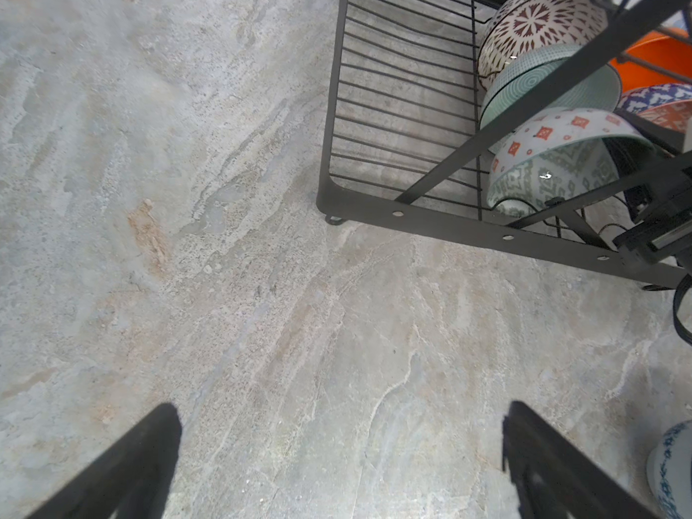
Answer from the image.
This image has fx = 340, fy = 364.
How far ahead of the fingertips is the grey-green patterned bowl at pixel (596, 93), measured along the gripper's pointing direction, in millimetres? 242 millimetres from the fingertips.
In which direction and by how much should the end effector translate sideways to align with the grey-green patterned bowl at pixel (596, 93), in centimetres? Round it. Roughly 22 centimetres to the right.
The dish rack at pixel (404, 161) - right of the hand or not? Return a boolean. True
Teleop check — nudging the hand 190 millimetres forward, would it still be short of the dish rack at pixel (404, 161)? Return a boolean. True
